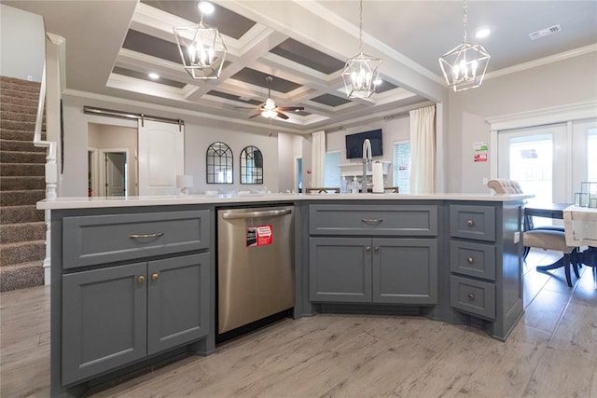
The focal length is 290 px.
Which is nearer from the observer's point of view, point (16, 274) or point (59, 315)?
point (59, 315)

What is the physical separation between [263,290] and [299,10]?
2.82m

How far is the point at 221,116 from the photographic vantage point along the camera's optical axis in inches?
261

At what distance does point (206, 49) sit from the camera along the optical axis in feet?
6.71

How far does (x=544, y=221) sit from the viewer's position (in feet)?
15.4

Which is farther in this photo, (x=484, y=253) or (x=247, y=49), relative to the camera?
(x=247, y=49)

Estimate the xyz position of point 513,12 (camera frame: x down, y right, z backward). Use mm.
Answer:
(-2126, 2450, -3279)

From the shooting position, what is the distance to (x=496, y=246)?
5.94ft

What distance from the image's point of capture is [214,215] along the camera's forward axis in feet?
5.49

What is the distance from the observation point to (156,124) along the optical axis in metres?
5.75

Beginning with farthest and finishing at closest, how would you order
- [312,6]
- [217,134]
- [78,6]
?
[217,134], [312,6], [78,6]

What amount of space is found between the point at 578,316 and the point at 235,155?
6393mm

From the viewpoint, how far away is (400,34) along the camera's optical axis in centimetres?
372

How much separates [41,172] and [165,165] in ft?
7.06

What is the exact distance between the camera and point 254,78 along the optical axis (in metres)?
5.05

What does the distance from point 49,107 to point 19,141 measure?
1.35m

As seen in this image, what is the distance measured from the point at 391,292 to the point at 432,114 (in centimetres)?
449

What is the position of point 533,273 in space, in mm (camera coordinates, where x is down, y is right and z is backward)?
(848, 2666, -3270)

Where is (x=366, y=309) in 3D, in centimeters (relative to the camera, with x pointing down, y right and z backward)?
(85, 52, -221)

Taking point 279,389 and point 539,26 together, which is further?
point 539,26

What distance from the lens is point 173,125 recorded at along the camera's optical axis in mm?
5996

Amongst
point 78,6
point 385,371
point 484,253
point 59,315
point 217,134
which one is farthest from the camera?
point 217,134

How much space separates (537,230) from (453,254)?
1823 mm
